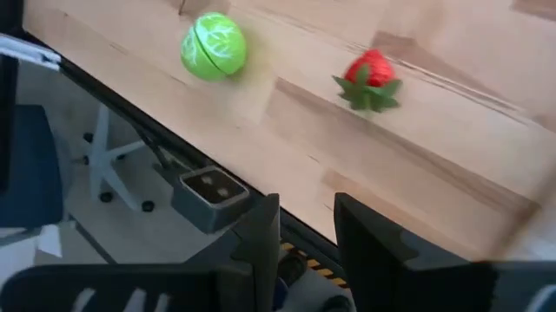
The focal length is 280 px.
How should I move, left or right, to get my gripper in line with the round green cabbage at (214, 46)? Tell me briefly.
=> Left, judging by the image.
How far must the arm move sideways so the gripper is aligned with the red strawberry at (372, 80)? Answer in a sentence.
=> My estimate is 0.041m to the right.
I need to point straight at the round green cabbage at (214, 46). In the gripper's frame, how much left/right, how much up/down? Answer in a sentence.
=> The gripper should go 0.061m to the left and 0.059m up.
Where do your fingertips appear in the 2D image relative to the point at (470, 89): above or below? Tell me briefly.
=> In the 2D image, the fingertips are below the point at (470, 89).
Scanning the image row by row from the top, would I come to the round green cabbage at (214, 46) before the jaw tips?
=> Yes.
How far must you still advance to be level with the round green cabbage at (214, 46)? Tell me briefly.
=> About 0.121m along the axis.
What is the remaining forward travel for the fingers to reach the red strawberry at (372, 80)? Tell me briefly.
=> 0.074m in the pointing direction.
